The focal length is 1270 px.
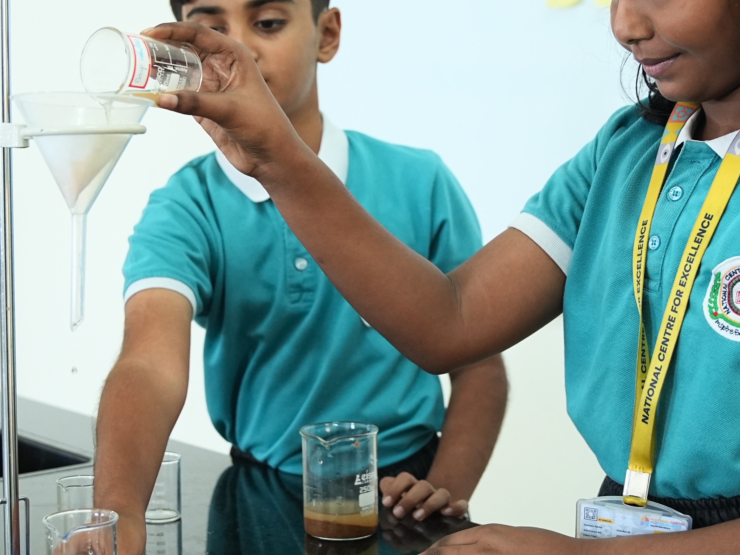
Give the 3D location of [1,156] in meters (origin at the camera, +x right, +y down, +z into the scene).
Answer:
(-0.29, -0.10, 1.01)

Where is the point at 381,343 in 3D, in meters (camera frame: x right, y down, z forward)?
(0.02, 0.09, 1.66)

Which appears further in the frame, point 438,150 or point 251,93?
point 438,150

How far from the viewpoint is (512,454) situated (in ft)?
8.37

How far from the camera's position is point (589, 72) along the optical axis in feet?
7.65

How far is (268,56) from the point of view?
1.61 meters

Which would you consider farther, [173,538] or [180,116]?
[180,116]

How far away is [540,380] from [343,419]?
35.9 inches

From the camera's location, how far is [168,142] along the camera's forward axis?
10.6 feet

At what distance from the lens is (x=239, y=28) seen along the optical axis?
1596 mm

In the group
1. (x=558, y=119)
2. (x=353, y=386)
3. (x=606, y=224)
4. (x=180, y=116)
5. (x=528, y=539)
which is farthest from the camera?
(x=180, y=116)

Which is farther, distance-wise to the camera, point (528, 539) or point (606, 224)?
point (606, 224)

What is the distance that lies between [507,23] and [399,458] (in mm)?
1114

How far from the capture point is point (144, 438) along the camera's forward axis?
1.29 metres

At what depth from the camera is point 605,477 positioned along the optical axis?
157 cm

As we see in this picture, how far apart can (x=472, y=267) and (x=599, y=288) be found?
0.15 meters

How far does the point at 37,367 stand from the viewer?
150 inches

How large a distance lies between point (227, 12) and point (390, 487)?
2.09 feet

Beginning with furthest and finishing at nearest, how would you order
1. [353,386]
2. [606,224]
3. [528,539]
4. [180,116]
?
[180,116], [353,386], [606,224], [528,539]

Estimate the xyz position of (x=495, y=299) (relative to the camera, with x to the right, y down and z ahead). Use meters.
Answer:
(0.13, 0.02, 1.35)

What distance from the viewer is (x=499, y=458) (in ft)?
8.47

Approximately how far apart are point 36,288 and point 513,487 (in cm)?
181

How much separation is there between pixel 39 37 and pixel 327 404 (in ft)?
7.73
